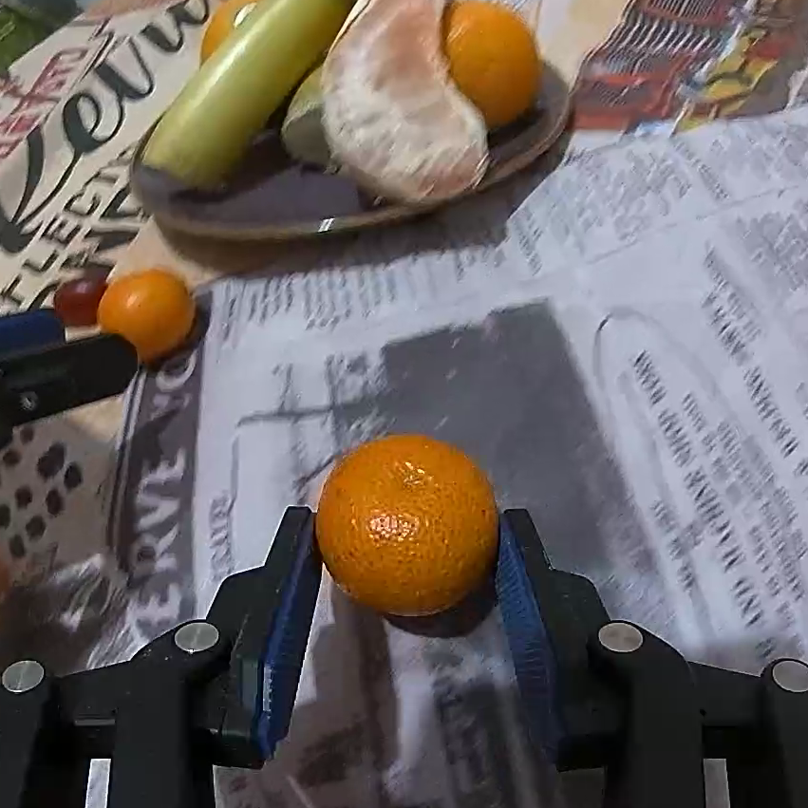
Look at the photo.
Would carrying the yellowish fruit near (x=405, y=525) to the dark plate near (x=273, y=199) move it farther from the camera or closer to the camera? Answer: farther
To reach the yellowish fruit near (x=405, y=525), which way would the dark plate near (x=273, y=199) need to slide across the image, right or left? Answer: right
where is the yellowish fruit near (x=405, y=525) relative to the peeled pomelo segment near (x=400, y=126) in camera left/right, up/down, forward/back terms? (in cm) Answer: 0.1 to the right, 10.3 down, 6.4 back
is the yellowish fruit near (x=405, y=525) less than 6 centimetres across
Write 1 for yes and 0 for no. Answer: 1
Regarding the picture, is the dark plate near (x=273, y=199) down or up from the yellowish fruit near (x=405, y=525)? Answer: up
